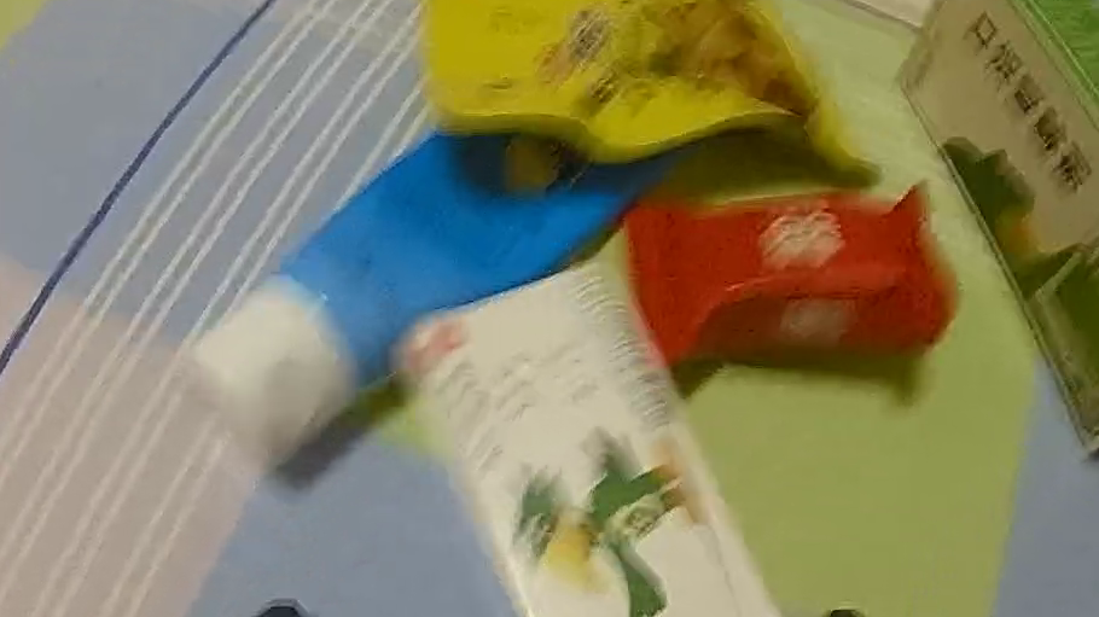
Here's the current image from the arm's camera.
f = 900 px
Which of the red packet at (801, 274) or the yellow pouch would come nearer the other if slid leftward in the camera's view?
The red packet
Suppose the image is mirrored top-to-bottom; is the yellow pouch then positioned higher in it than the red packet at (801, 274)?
No
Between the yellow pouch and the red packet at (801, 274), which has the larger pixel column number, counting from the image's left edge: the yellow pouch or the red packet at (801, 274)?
The red packet
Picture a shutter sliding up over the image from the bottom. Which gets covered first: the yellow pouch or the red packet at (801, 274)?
The red packet
